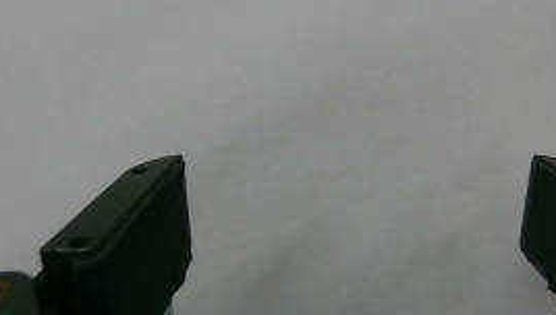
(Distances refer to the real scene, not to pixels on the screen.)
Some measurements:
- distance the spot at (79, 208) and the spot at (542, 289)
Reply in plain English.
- The distance is about 138mm.
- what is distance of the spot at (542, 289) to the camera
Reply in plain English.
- 110mm, roughly.
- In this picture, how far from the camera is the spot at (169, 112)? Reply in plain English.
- The spot at (169, 112) sits about 163mm away.
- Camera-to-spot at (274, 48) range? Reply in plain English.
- Close to 166mm.
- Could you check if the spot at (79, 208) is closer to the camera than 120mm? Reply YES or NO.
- NO
